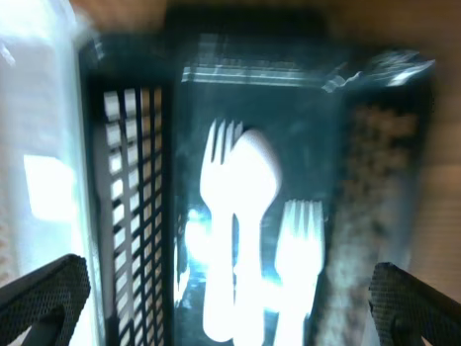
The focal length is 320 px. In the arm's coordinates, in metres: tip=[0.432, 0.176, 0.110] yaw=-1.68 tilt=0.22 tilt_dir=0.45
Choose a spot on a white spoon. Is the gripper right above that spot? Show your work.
White spoon: pixel (254, 167)
Where the gripper would land: (248, 180)
Offset right in the image ≈ 0.004 m
Offset up in the image ≈ 0.008 m
Image right, in the arm's axes = (cos(yaw), sin(yaw)) = (cos(-1.68), sin(-1.68)) = (-0.109, -0.994)
Image up, in the arm's axes = (-sin(yaw), cos(yaw)) = (0.994, -0.109)
Move = offset right * image right + offset up * image up = 0.004 * (-0.109, -0.994) + 0.008 * (0.994, -0.109) = (0.008, -0.005) m
Goal = tip + move = (0.432, 0.176) + (0.008, -0.005) = (0.440, 0.171) m
Distance to move = sqrt(0.008^2 + (-0.005)^2) = 0.009 m
Lined up (within 0.02 m)? 0.009 < 0.02, so yes
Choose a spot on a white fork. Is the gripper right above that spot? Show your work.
White fork: pixel (301, 238)
Where the gripper would land: (248, 180)
Offset right in the image ≈ 0.036 m
Offset up in the image ≈ -0.039 m
Image right, in the arm's axes = (cos(yaw), sin(yaw)) = (cos(-1.68), sin(-1.68)) = (-0.109, -0.994)
Image up, in the arm's axes = (-sin(yaw), cos(yaw)) = (0.994, -0.109)
Move = offset right * image right + offset up * image up = 0.036 * (-0.109, -0.994) + (-0.039) * (0.994, -0.109) = (-0.043, -0.032) m
Goal = tip + move = (0.432, 0.176) + (-0.043, -0.032) = (0.389, 0.144) m
Distance to move = sqrt((-0.043)^2 + (-0.032)^2) = 0.054 m
Lined up (within 0.02 m)? 0.054 >= 0.02, so no
